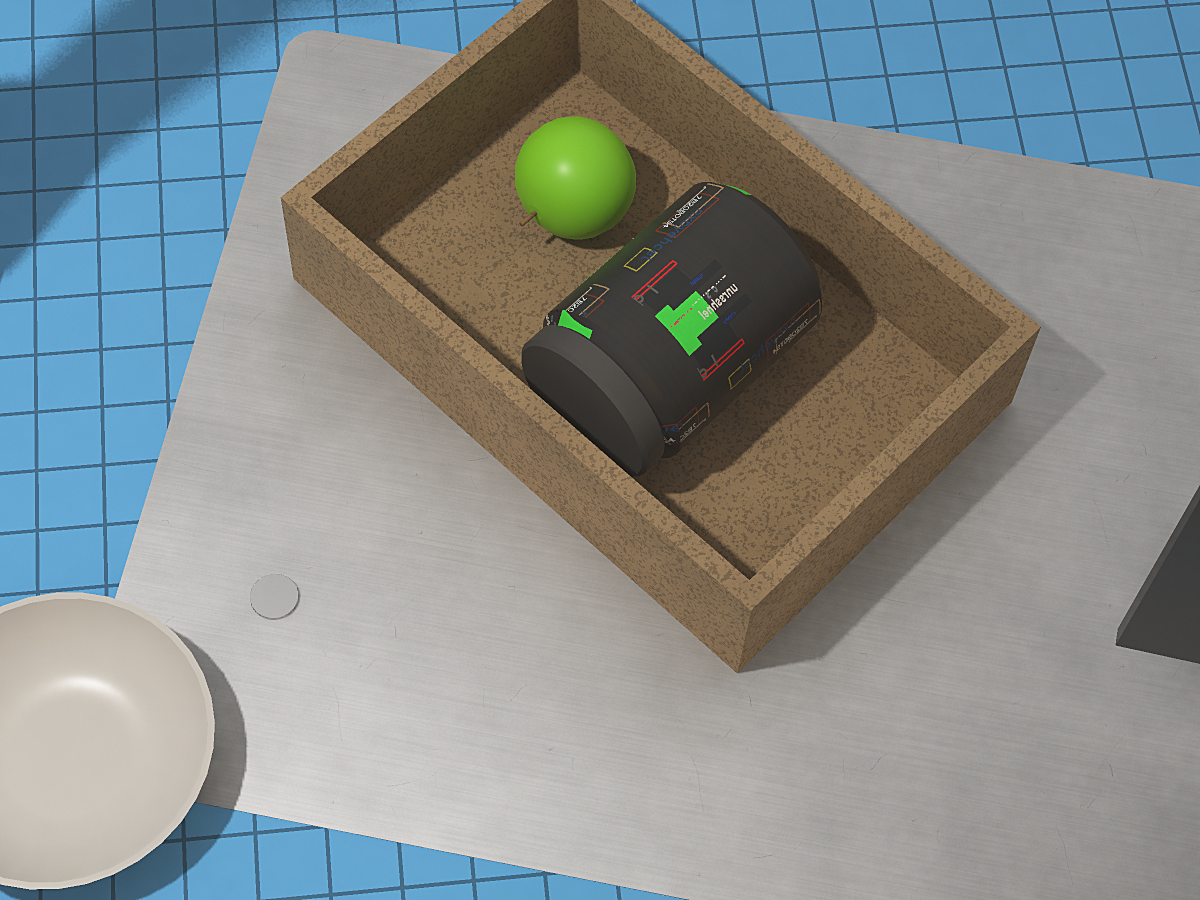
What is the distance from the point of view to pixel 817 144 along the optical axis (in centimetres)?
126.6

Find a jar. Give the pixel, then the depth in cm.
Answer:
(675, 325), 111.3 cm

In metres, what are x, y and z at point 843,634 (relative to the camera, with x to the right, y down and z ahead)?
(0.114, 0.086, 1.144)

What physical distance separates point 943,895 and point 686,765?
0.128 m

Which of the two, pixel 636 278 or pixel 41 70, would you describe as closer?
pixel 636 278

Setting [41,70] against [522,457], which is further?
[41,70]

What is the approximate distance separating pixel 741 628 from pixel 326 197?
288 mm

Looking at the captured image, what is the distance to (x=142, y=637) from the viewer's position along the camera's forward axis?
3.637ft

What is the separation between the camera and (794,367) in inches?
47.39

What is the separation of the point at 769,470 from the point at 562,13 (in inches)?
10.04

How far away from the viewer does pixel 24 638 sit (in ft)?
3.647

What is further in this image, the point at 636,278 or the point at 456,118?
the point at 456,118

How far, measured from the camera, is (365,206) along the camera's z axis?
47.43 inches

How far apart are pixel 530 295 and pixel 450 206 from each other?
0.066 m

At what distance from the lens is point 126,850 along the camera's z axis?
1.069 m

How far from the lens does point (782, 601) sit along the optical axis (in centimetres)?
110.4

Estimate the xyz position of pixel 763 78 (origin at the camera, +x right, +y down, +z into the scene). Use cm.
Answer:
(8.6, -19.5, 128.5)

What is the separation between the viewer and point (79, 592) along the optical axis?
3.749ft
